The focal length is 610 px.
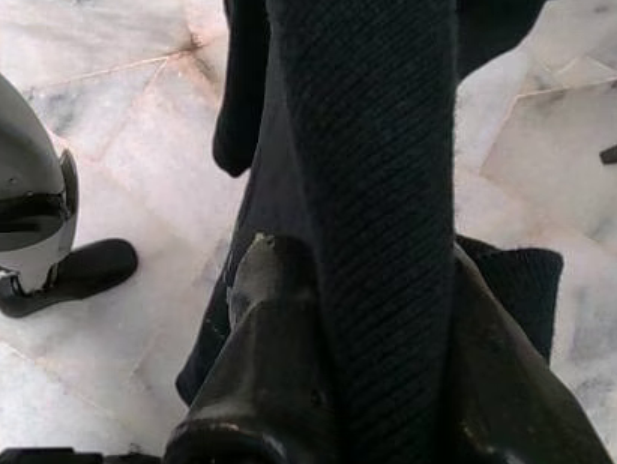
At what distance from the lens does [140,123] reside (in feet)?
3.017

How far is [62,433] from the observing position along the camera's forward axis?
2.455 feet

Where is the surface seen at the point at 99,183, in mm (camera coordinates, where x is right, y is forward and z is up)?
(-306, 877, 70)

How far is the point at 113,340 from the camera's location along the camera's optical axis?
2.614 ft

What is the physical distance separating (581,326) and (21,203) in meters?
0.777

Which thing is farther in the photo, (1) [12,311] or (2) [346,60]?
(1) [12,311]

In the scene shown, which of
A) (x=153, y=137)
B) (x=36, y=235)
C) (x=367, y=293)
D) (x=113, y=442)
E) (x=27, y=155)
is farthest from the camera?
(x=153, y=137)

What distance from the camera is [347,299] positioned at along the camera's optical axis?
0.199ft

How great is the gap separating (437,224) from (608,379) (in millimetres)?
938

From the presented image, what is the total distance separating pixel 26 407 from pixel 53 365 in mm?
59

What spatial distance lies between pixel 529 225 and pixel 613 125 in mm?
245

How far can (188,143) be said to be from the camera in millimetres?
917

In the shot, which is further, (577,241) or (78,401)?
(577,241)

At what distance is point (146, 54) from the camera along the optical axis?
38.10 inches

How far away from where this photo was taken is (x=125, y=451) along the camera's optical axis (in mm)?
748

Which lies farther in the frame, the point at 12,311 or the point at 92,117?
the point at 92,117

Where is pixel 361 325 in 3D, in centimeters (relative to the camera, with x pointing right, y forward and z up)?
(0.5, 6.0, -0.9)

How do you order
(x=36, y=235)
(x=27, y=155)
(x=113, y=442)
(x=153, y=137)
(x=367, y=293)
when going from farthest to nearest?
(x=153, y=137)
(x=113, y=442)
(x=36, y=235)
(x=27, y=155)
(x=367, y=293)

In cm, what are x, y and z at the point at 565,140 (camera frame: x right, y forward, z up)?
(41.5, 99.5, 14.8)

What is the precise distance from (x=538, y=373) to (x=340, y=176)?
2.7cm

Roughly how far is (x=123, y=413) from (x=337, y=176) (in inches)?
30.70

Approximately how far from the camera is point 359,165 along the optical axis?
0.196ft

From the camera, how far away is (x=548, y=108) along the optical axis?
101.1 cm
